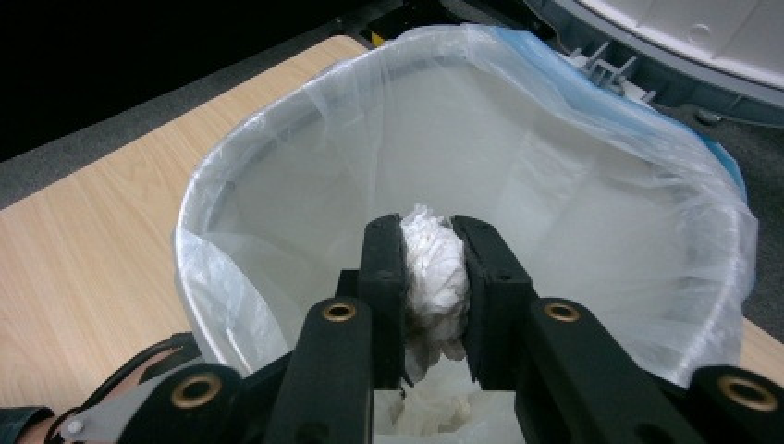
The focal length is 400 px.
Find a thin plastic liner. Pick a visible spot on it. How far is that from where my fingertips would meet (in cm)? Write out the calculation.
Where the fingertips would meet: at (423, 245), depth ≈ 11.2 cm
Thin plastic liner: at (455, 123), depth ≈ 24.7 cm
Ahead = object depth − fingertip depth = 24.7 − 11.2 = 13.5 cm
Right of the fingertips ≈ 3.1 cm
Down from the fingertips ≈ -6.7 cm
Total distance = √(ahead² + right² + down²) = √(13.5² + 3.1² + (-6.7)²) = 15.4 cm
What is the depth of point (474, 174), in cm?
27.0
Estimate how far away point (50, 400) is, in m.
0.350
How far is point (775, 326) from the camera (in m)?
1.036
